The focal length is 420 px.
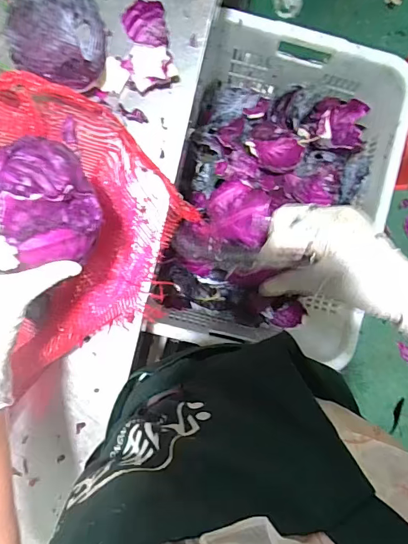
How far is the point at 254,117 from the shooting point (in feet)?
3.092

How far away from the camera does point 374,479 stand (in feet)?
0.754

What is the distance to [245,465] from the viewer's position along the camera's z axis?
264mm

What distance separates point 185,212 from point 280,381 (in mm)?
283

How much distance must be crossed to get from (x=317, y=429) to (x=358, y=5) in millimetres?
1380

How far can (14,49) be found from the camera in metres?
0.529

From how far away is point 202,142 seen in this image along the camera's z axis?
33.80 inches

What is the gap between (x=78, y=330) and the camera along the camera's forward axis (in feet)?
1.722

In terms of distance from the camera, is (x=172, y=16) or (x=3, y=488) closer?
(x=3, y=488)

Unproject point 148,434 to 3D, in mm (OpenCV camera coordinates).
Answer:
(-44, 129, 331)

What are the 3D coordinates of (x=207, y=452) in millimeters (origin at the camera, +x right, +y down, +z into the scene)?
(2, 124, 288)

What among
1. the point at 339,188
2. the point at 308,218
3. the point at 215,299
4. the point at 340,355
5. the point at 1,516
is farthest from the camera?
the point at 215,299

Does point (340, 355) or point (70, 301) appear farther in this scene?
point (340, 355)

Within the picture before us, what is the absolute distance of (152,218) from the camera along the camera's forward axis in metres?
0.543

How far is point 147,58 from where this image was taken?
53.8 centimetres

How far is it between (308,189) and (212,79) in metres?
0.324

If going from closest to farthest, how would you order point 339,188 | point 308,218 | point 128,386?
point 308,218 < point 128,386 < point 339,188

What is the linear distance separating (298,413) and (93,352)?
1.146ft

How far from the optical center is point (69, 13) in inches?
21.59

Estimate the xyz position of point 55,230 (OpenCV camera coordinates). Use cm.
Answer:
(-12.4, -3.4, 35.2)

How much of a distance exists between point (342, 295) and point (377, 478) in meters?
0.124

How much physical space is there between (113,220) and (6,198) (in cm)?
20.5
